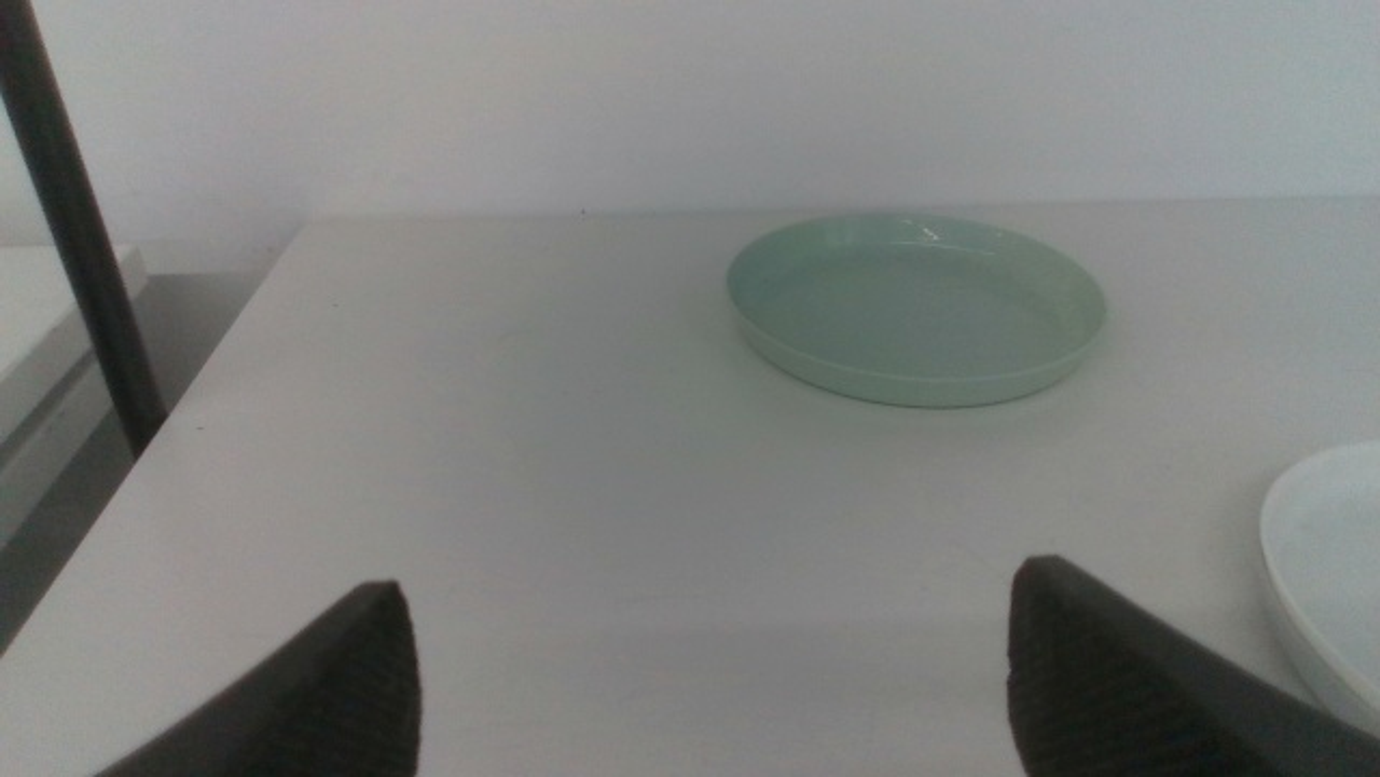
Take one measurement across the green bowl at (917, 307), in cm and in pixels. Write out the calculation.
Real size ≈ 18.1 cm
Opposite edges: (736, 309), (1107, 309)
Apparent size = 1107 - 736 = 371 px
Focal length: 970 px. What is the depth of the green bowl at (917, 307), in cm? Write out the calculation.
Depth = focal length × real size / apparent size = 970 × 18.1 / 371 = 47.3 cm
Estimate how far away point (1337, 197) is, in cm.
63.9
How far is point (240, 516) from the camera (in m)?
0.377
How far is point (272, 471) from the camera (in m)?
0.401
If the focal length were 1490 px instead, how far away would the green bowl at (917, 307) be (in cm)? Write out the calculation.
Depth = focal length × real size / apparent size = 1490 × 18.1 / 371 = 72.7 cm
